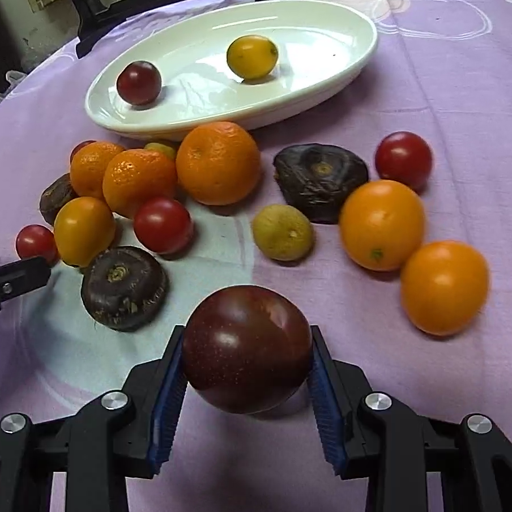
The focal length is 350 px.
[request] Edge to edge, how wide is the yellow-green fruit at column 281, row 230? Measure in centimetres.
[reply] 2.7 centimeters or so.
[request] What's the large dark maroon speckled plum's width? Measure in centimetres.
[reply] About 3.9 centimeters.
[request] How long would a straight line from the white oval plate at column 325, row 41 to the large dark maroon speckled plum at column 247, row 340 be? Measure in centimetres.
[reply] About 29.5 centimeters.
